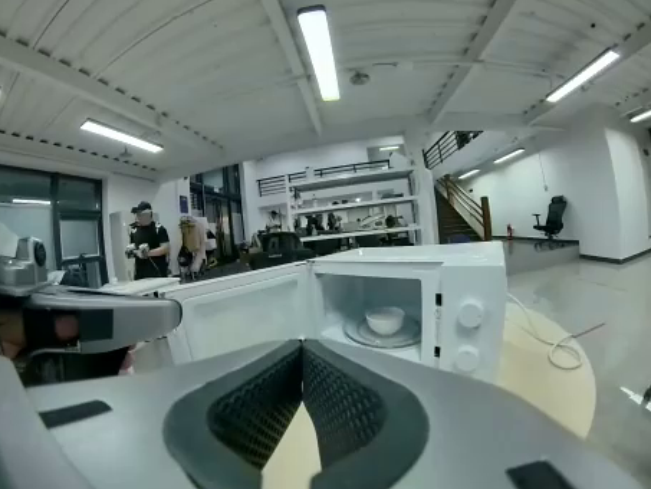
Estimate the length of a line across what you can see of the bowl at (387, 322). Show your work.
True size ≈ 9.2 cm
Opposite edges: (365, 321), (403, 321)
Size in the image = 403 - 365 = 38 px
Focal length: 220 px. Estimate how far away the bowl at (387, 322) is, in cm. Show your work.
Depth = focal length × true size / size in the image = 220 × 9.2 / 38 = 53.3 cm
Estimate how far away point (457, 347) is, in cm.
28.3
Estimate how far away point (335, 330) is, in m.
0.58
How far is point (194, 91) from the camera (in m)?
2.12
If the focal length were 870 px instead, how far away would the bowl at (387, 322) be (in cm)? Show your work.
Depth = focal length × true size / size in the image = 870 × 9.2 / 38 = 210.6 cm
